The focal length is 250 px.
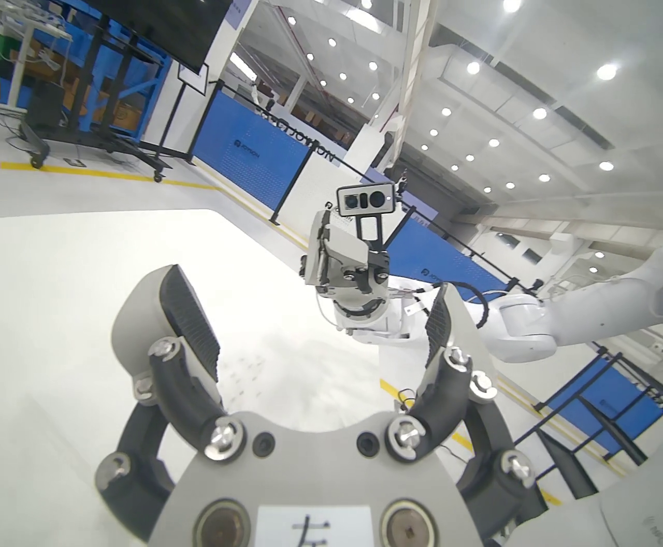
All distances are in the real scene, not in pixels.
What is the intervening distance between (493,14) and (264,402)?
3659 millimetres

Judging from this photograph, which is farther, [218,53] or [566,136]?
[566,136]

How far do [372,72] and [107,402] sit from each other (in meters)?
5.630

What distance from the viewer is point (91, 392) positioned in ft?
0.668

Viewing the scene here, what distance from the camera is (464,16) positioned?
2331mm

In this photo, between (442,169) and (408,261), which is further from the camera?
(442,169)

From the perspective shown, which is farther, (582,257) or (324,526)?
(582,257)

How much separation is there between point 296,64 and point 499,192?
17.178ft

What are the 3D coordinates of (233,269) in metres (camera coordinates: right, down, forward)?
(-0.186, -0.009, 0.515)

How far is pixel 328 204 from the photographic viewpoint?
317.5cm

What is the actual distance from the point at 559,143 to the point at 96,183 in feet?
18.096

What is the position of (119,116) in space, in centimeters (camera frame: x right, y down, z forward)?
(-174.5, -135.2, 199.6)

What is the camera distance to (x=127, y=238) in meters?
0.388

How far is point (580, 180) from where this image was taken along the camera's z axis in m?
3.790

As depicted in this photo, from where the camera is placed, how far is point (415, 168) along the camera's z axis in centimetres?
590.7

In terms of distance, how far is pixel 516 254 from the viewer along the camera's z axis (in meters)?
5.017

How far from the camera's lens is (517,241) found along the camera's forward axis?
16.726 ft

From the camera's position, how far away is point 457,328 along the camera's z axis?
96mm

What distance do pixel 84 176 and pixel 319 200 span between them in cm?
226.2

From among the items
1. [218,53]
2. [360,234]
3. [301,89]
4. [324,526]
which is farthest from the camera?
[301,89]

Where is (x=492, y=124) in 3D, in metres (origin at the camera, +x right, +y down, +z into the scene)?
(2.770, -2.444, 3.885)

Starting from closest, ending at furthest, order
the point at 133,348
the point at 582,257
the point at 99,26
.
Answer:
the point at 133,348 < the point at 99,26 < the point at 582,257

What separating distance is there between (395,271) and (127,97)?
325.5 centimetres
